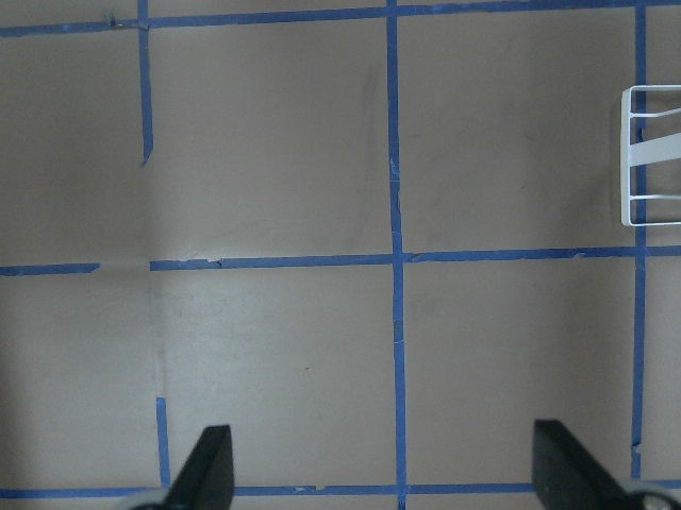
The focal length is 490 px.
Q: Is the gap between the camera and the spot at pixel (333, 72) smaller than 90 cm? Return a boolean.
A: true
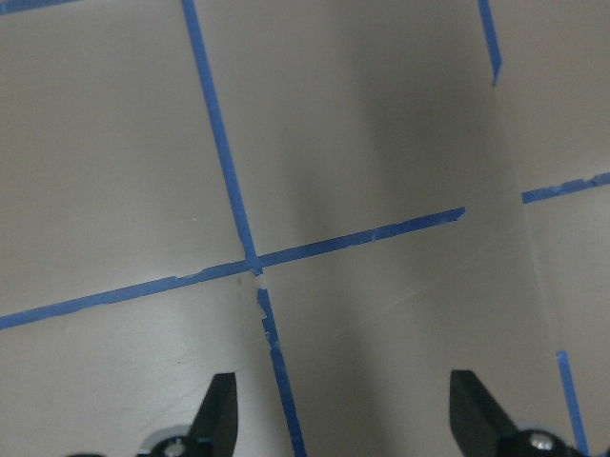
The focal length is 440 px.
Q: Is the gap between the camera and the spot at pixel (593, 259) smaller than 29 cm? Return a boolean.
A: false
